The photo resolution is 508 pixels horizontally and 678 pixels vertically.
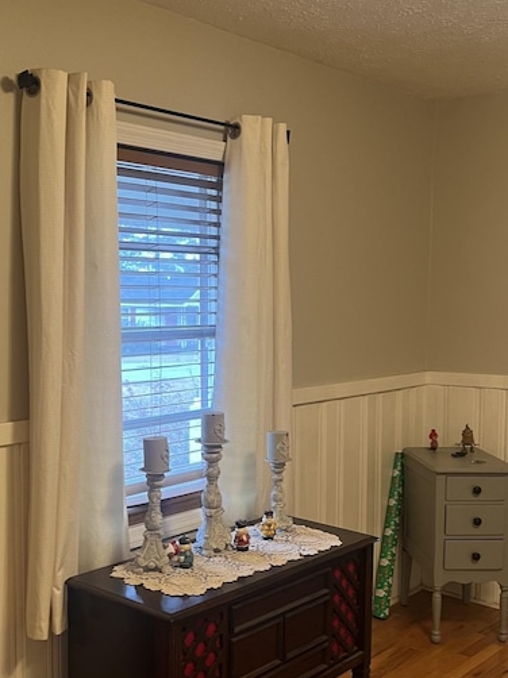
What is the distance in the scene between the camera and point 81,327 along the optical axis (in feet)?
8.01

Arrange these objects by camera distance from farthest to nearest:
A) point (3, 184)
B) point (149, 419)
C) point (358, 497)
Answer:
point (358, 497), point (149, 419), point (3, 184)

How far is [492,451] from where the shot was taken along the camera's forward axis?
403cm

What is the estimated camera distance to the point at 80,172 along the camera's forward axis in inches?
95.1

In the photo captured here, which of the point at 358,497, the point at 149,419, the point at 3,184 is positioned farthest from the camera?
the point at 358,497

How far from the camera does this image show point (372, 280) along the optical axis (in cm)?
386

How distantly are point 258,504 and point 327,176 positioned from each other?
1.41 m

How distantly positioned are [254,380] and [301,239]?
2.41 feet

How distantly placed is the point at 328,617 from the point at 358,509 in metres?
1.06

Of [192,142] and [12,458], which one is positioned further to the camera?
[192,142]

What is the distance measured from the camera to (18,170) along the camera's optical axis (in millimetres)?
2409

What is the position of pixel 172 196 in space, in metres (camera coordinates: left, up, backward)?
(0.28, 0.49, -2.94)

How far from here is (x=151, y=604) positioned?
2.26 m

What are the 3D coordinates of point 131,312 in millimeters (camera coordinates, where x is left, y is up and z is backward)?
(409, 87, -2812)

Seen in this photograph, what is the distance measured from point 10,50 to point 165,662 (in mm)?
1739

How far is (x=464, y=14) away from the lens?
9.48ft

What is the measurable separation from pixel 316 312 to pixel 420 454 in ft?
2.96

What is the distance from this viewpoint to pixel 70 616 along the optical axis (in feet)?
8.07

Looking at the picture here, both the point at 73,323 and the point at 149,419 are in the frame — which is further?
the point at 149,419

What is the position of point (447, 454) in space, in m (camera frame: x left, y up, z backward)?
(-0.90, -0.54, -3.92)

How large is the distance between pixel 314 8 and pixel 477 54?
86cm

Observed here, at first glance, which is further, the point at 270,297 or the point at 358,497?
the point at 358,497

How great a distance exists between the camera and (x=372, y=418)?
3878 millimetres
